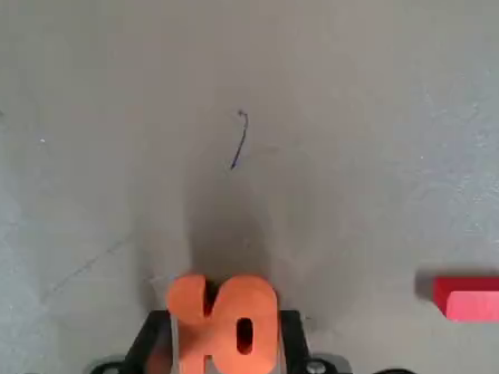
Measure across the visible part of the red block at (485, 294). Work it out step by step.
True size: about 1.6 cm
Edges: (485, 277), (485, 320)
Size in the image = 320 - 277 = 43 px
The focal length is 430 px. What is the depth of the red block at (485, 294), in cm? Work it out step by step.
Depth = focal length * true size / size in the image = 430 * 1.6 / 43 = 16.0 cm
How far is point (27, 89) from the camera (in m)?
0.150
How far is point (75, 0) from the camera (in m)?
0.144
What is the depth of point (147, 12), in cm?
14.5
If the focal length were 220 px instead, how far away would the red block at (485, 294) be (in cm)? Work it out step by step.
Depth = focal length * true size / size in the image = 220 * 1.6 / 43 = 8.2 cm
